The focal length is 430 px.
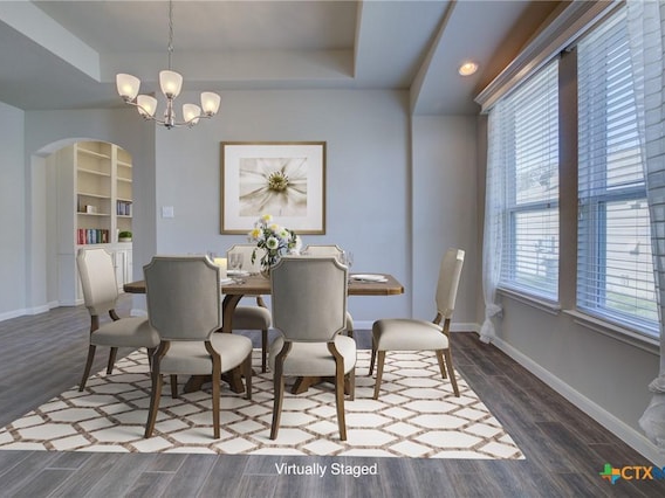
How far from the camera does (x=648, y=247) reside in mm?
2209

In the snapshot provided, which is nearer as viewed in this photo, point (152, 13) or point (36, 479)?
point (36, 479)

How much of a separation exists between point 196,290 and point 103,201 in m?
6.07

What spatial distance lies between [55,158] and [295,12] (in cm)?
436

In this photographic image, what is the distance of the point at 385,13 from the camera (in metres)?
3.48

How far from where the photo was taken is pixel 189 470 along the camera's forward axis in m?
1.91

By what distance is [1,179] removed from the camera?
5.24 meters

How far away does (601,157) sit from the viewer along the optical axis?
2.60 m

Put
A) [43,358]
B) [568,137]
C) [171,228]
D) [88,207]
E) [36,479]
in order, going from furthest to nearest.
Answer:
[88,207] > [171,228] > [43,358] > [568,137] > [36,479]

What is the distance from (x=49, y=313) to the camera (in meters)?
5.69

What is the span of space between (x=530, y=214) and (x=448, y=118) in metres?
1.69

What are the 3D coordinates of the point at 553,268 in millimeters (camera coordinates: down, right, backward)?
(141, 1609, -3190)

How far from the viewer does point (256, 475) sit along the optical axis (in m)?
1.88

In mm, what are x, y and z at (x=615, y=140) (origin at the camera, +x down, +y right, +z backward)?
(-610, 1592, -2468)

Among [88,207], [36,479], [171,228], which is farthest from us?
[88,207]

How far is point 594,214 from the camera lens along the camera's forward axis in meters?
2.66

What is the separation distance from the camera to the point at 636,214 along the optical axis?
7.59 ft

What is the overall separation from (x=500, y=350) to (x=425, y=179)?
1.95 meters

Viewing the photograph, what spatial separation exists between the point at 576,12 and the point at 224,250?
385cm

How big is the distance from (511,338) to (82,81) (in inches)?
198

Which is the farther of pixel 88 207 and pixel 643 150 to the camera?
pixel 88 207

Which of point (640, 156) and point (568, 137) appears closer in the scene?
point (640, 156)

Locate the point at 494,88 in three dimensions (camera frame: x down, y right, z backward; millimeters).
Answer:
(-1441, 1449, -3904)
